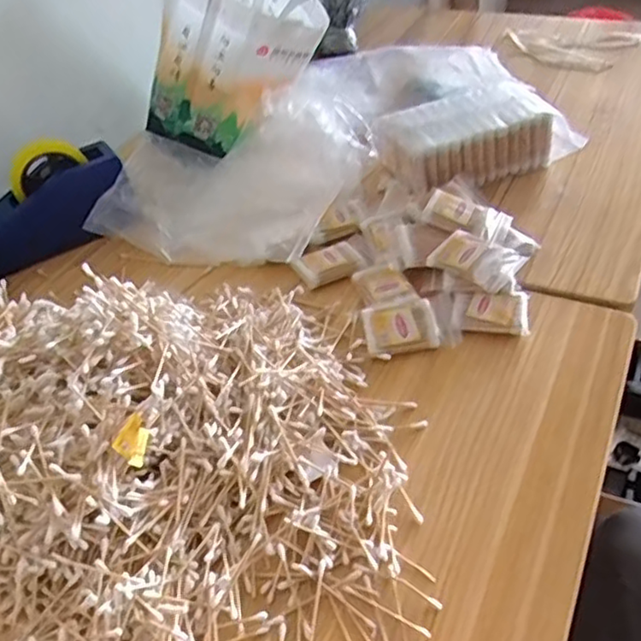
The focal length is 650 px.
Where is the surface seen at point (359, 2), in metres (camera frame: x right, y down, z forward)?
(0.072, -0.589, 1.199)

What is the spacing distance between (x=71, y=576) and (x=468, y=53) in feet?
3.319

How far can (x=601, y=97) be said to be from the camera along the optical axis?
3.294ft

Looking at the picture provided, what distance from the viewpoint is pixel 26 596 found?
489 millimetres

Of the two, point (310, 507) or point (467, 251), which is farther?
point (467, 251)

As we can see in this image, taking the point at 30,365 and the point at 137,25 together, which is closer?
the point at 30,365

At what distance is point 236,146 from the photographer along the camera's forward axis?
3.024ft

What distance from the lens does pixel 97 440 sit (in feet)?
1.660

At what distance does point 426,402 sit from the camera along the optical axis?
2.002 ft

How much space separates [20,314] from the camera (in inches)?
25.58

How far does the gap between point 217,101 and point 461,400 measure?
0.532m

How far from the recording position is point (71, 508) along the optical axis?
1.573 ft

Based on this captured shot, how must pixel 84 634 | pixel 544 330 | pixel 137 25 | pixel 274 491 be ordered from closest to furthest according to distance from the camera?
pixel 84 634, pixel 274 491, pixel 544 330, pixel 137 25

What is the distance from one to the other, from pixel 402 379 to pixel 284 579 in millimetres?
222

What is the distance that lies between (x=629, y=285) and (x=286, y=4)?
2.034 ft

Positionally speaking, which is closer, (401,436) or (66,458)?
(66,458)

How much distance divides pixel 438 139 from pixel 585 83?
1.295ft

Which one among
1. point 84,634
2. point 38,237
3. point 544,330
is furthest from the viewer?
point 38,237

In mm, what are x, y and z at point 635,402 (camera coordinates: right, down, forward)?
(547, 143, 1126)

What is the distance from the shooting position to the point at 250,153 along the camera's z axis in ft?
3.024

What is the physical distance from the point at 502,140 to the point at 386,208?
177mm

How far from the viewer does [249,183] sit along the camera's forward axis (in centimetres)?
88.2

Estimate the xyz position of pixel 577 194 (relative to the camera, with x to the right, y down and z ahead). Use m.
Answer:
(0.328, -0.161, 0.828)
